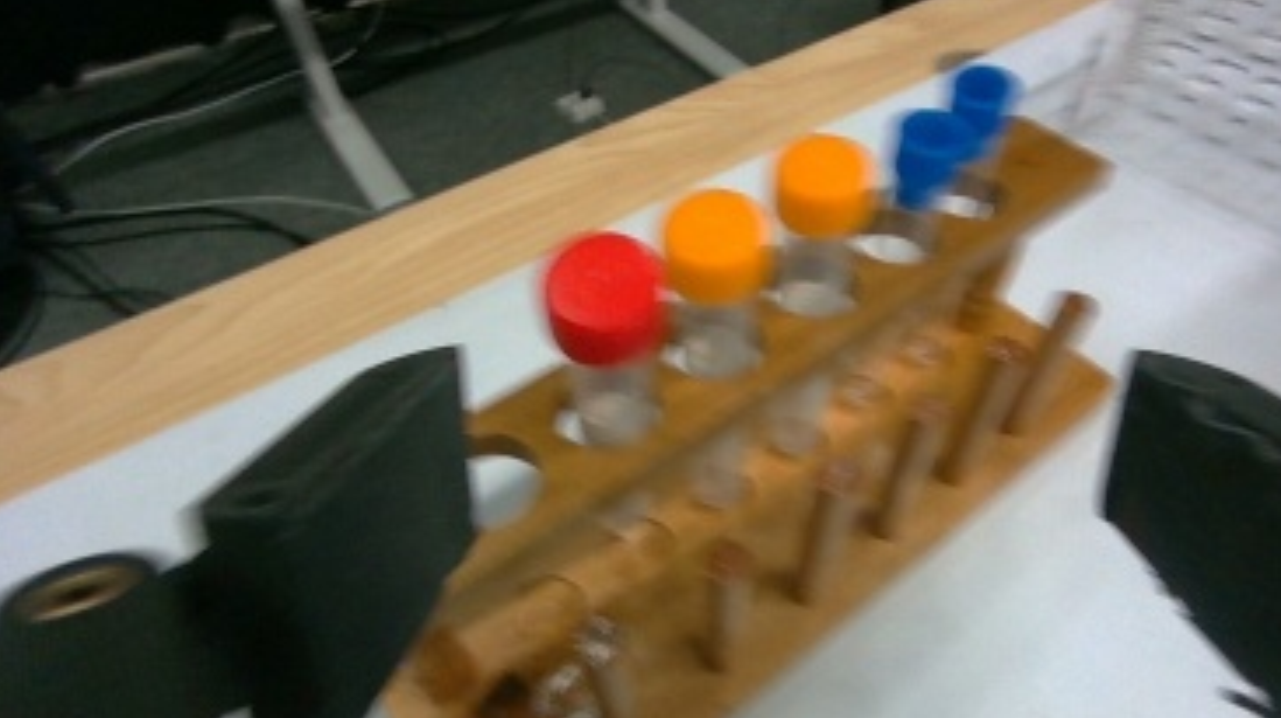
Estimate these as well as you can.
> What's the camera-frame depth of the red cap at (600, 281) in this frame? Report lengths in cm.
It's roughly 12.5 centimeters from the lens.
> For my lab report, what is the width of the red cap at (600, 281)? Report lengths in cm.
Just about 1.8 centimeters.
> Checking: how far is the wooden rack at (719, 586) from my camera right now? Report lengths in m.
I'd estimate 0.160 meters.
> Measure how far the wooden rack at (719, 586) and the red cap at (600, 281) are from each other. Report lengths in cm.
Around 7.2 centimeters.
